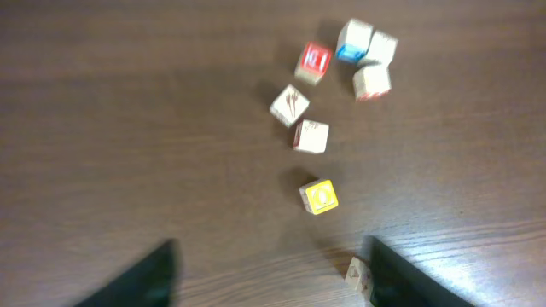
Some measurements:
[request] Test item: indicate whether the block at (288,107) is located left or right of the gripper.
A) right
B) left
[reply] A
[request] Test item: indicate whether the teal-blue-faced cube at (355,35) is located left or right of the gripper.
A) left
B) right
[reply] B
[request] Tell me whether the jaws would still fall short of the block at (288,107) once pushed 30 centimeters along their axis.
A) No
B) Yes
[reply] A
